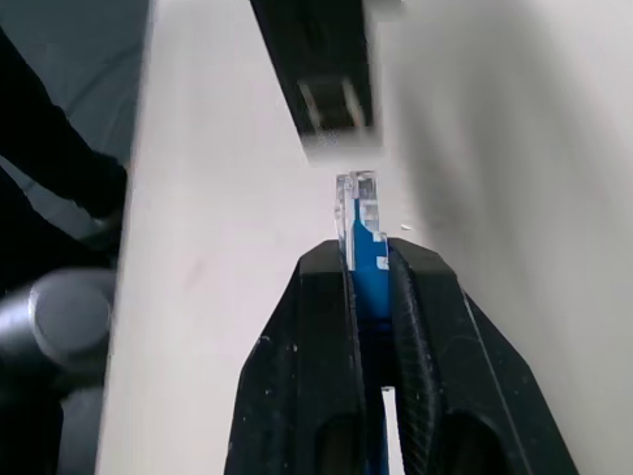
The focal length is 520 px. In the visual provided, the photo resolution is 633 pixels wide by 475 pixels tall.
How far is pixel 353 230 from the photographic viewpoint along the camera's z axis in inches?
3.45

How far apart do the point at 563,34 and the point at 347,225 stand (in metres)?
0.20

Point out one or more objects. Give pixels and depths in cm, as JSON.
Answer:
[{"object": "box", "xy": [321, 42], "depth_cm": 9.9}]

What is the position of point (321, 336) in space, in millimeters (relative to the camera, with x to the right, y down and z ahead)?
(1, 13, 67)

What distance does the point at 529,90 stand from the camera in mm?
224

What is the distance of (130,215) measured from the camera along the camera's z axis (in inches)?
10.41

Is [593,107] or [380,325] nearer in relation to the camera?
[380,325]

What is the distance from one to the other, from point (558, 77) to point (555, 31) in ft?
0.09

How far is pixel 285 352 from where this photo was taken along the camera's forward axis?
0.218ft

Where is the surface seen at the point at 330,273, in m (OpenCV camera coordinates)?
(0.002, 0.005, 0.078)

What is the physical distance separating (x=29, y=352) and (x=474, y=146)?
355 mm

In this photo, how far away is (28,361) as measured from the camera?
39.1 centimetres

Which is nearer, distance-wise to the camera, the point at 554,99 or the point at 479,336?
the point at 479,336

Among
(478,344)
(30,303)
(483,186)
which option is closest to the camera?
(478,344)

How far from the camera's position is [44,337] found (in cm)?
38.8

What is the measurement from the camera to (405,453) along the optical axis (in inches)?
2.70

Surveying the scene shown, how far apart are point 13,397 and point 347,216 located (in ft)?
1.30

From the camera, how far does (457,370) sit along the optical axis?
6.3cm
